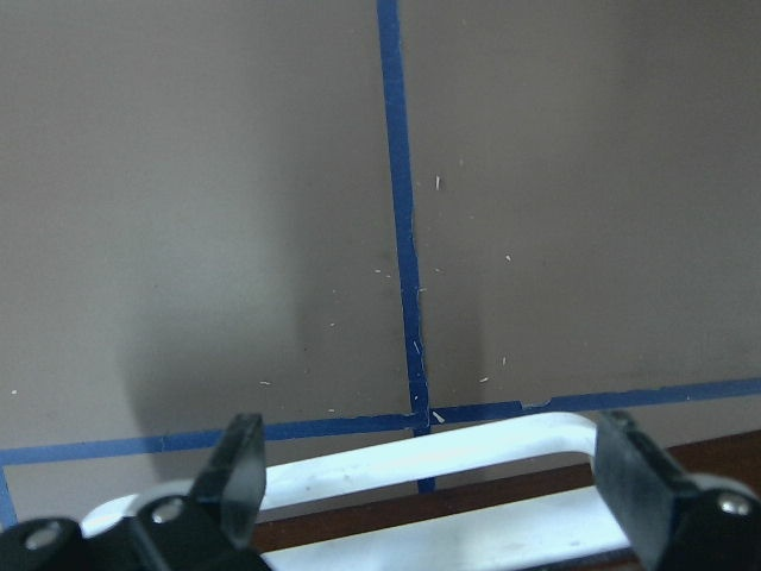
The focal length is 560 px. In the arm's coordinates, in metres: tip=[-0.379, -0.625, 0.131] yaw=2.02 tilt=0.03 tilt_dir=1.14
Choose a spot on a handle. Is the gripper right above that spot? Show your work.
Handle: at (392, 464)
Where the gripper would land: (413, 301)
Error right in the picture ≈ -0.010 m
Error up in the picture ≈ -0.019 m
Picture right, in the arm's axes = (cos(yaw), sin(yaw)) = (cos(2.02), sin(2.02)) = (-0.434, 0.901)
Picture up, in the arm's axes = (-sin(yaw), cos(yaw)) = (-0.901, -0.434)
Move = error right × picture right + error up × picture up = -0.010 × (-0.434, 0.901) + (-0.019) × (-0.901, -0.434) = (0.021, -0.001) m
Target = tip + move = (-0.379, -0.625) + (0.021, -0.001) = (-0.358, -0.626) m
Distance to move = √(0.021² + (-0.001)²) = 0.021 m
Lined up (within 0.02 m)? 0.021 ≥ 0.02, so no
